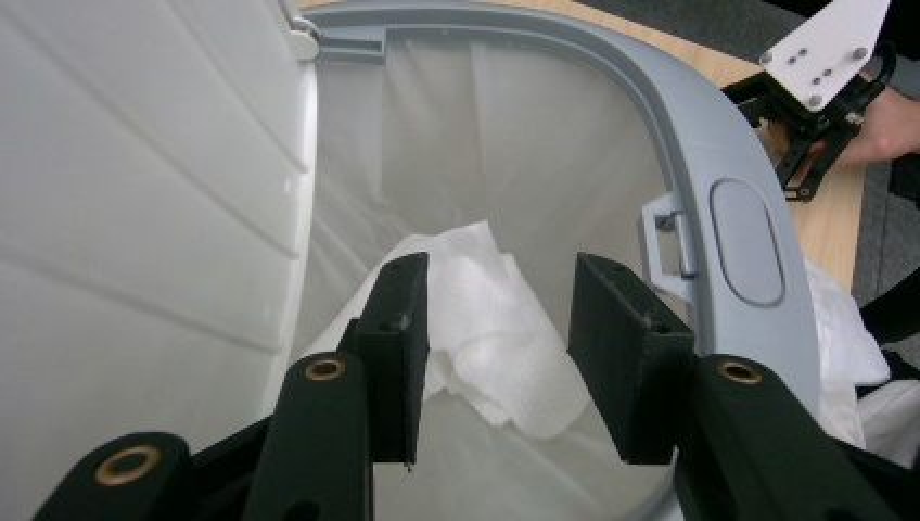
**What sign is the bin at (228, 166)'s horizontal offset from centre if rightward counts as positive, negative or positive?**
negative

**Measuring sideways from the grey oval button at (749, 255), which edge of the frame, right or left, could a ruler reach in the shortest distance?**
right

